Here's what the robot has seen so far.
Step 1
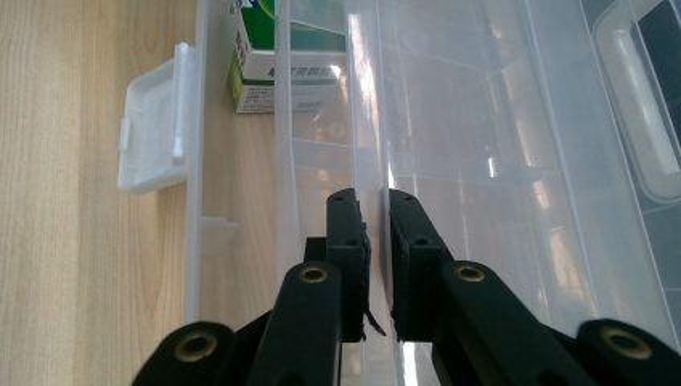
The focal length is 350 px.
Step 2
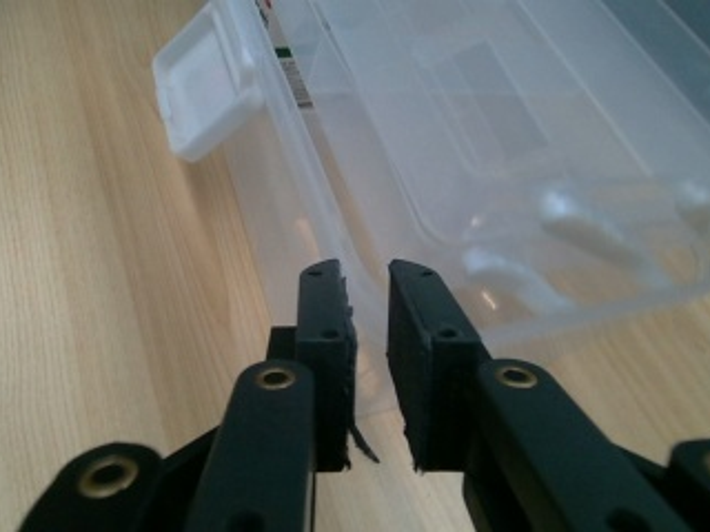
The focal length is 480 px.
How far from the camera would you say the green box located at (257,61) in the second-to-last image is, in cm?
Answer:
23.1 cm
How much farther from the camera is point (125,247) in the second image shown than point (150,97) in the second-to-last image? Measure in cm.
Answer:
3.5 cm
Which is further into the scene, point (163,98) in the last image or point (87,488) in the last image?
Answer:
Point (163,98) in the last image
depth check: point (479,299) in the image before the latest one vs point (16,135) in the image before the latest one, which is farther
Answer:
Point (16,135) in the image before the latest one
